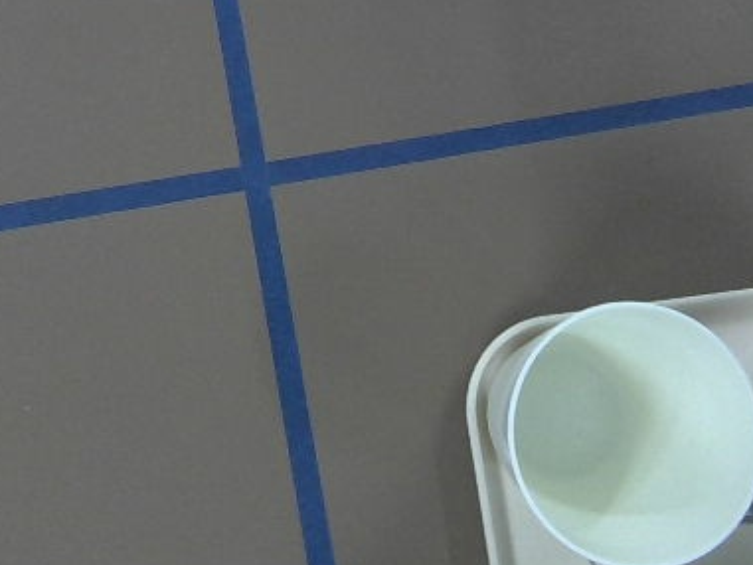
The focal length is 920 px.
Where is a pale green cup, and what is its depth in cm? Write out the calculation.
Position in the image: (637, 433)
Edges: (539, 340), (730, 532)
Span in the image = √((730 − 539)² + (532 − 340)²) = 271 px
Real span ≈ 9.8 cm
Depth = focal length × real span ÷ span in the image = 920 × 9.8 ÷ 271 = 33.3 cm
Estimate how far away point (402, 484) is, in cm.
34.7
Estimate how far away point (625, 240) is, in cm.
37.0
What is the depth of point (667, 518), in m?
0.309
